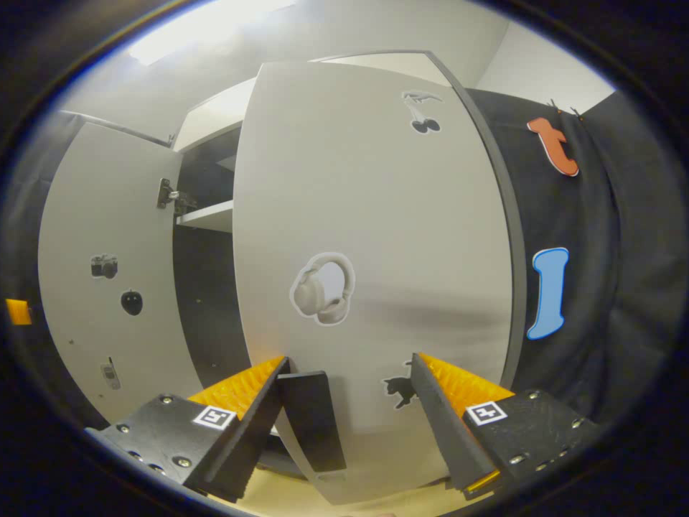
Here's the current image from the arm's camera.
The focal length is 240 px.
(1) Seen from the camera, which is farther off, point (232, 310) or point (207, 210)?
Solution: point (232, 310)
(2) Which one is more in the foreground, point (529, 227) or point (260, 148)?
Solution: point (260, 148)
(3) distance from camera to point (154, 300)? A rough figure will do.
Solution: 10 in
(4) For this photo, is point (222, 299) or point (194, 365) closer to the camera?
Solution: point (194, 365)
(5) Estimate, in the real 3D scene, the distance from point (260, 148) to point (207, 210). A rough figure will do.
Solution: 9 in
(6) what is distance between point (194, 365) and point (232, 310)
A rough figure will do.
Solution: 7 in
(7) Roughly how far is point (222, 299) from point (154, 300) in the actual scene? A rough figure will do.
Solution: 7 in
